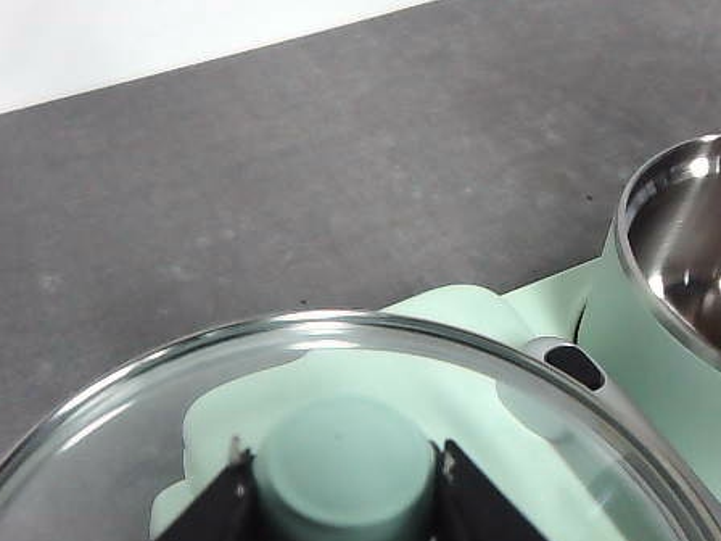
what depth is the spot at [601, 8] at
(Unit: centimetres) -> It's roughly 70.6 cm from the lens.
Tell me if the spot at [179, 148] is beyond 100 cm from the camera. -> no
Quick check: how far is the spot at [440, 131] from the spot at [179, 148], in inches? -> Best guess: 8.0 in.
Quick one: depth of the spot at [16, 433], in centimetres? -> Close to 39.4 cm.
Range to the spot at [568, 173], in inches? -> The camera is 21.6 in from the spot at [568, 173].
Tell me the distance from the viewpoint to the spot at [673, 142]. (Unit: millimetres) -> Roughly 573 mm.
